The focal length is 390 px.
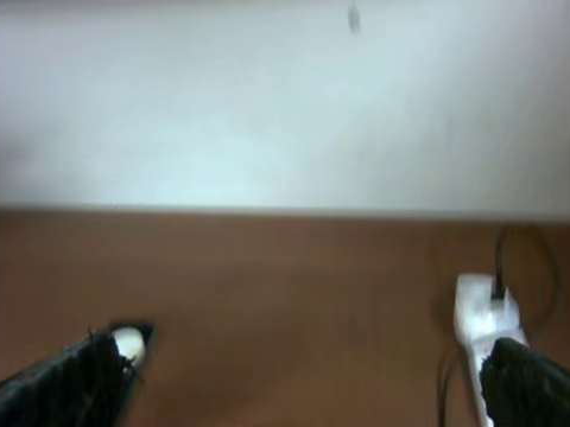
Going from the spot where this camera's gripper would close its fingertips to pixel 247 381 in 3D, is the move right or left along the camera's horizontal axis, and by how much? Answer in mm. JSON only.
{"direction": "left", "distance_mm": 50}

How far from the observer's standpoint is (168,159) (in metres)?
0.744

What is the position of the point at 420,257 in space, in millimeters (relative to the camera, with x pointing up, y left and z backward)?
(-72, -220, -611)

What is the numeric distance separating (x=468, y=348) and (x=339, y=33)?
0.467 m

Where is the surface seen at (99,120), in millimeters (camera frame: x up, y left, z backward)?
(171, 339, -722)

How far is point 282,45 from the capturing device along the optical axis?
587 mm

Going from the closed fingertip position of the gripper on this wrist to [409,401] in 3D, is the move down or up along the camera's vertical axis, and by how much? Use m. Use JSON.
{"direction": "down", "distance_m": 0.179}

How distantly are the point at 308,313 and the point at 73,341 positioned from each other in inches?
12.99

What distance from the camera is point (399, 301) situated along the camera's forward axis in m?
0.544

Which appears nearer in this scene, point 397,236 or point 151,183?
point 397,236

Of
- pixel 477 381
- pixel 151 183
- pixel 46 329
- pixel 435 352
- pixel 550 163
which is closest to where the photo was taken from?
pixel 477 381

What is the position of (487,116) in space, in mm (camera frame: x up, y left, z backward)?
(154, -321, -591)

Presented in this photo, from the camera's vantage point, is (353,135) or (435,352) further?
(353,135)

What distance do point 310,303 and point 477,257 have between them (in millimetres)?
279

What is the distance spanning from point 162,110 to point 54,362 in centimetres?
66.9

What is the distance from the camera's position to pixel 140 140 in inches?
28.73

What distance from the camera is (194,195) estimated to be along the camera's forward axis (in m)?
0.783

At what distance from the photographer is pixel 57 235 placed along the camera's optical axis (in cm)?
76.3

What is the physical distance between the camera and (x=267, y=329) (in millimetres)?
531

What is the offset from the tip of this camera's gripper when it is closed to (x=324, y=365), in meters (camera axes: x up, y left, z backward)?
(-0.155, -0.045, -0.382)

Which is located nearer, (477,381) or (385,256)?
(477,381)

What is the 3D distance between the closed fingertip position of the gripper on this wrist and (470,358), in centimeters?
44.4

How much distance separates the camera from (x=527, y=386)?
75 mm

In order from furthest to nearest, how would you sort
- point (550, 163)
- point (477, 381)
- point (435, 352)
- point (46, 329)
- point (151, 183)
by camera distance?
point (151, 183) → point (550, 163) → point (46, 329) → point (435, 352) → point (477, 381)

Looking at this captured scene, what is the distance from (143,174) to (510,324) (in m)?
0.672

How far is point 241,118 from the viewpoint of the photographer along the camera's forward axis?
0.668 metres

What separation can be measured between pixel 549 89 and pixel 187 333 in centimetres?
63.7
